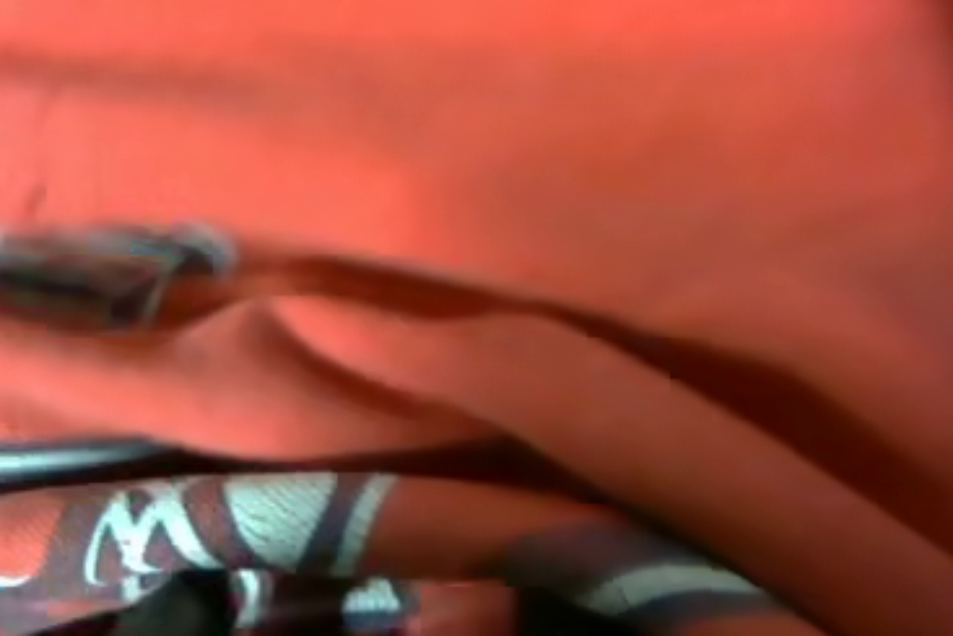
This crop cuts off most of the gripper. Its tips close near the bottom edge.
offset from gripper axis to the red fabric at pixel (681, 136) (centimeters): right: 4; up: 5
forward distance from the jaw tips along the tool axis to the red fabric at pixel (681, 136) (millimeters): 27
